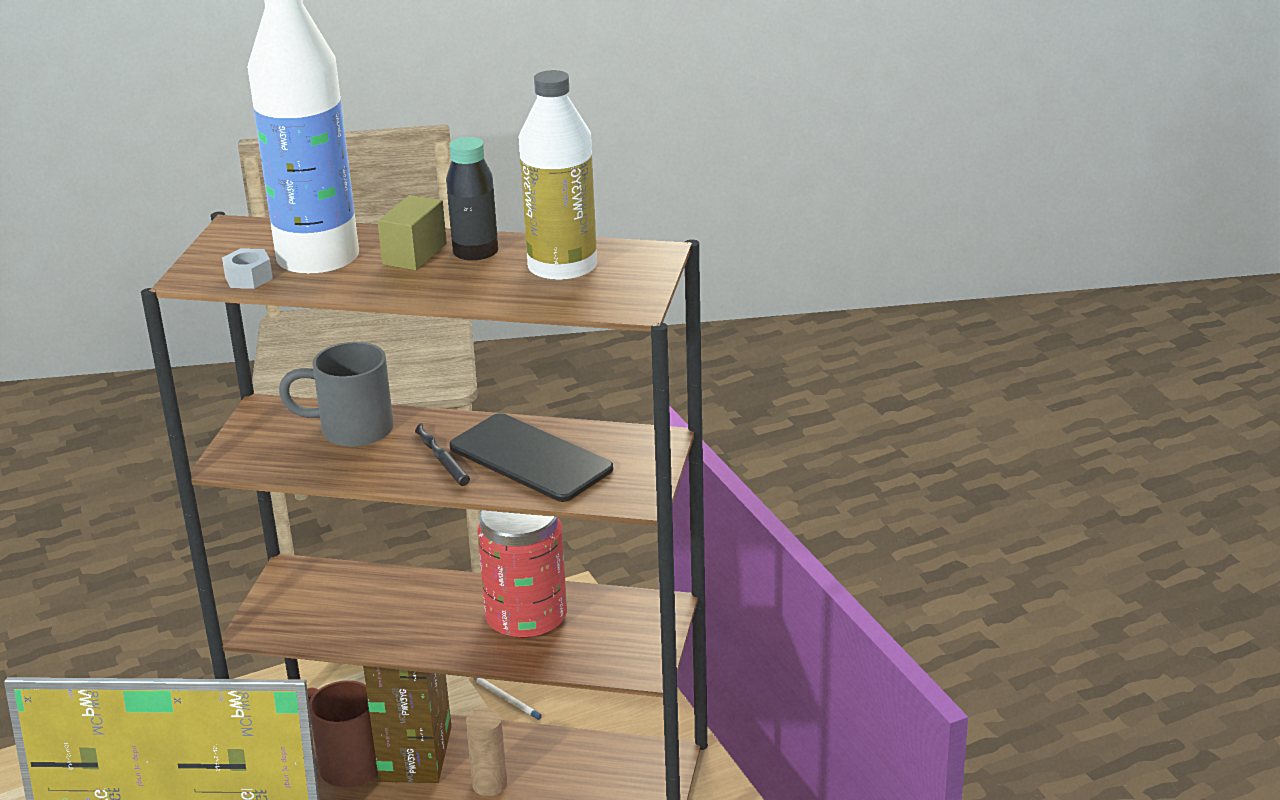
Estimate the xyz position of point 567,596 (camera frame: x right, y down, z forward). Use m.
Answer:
(-0.075, 0.203, 1.916)

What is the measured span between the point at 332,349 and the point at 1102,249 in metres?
3.35

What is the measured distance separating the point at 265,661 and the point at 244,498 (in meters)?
0.59

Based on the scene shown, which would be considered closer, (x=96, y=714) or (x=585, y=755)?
(x=96, y=714)

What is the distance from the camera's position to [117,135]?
432.1 centimetres

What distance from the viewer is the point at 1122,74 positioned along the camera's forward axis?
14.904 feet

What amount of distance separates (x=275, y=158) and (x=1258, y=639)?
2.58 meters

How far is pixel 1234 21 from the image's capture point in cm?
450.6

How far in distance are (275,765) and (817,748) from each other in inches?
23.19

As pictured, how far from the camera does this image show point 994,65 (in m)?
4.49

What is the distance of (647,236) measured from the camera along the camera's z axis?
4.62 meters

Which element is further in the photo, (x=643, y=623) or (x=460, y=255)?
(x=643, y=623)

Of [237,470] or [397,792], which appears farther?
[397,792]

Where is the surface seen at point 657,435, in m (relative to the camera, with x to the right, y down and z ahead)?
(0.015, 0.031, 1.622)

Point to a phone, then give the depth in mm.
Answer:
(531, 457), 1758 mm

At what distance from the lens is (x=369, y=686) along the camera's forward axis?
1.91m

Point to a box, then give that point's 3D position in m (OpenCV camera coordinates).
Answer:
(408, 723), at (-0.241, 0.337, 1.932)

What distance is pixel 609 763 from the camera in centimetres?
199.2

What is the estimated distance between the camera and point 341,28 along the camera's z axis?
425.3cm
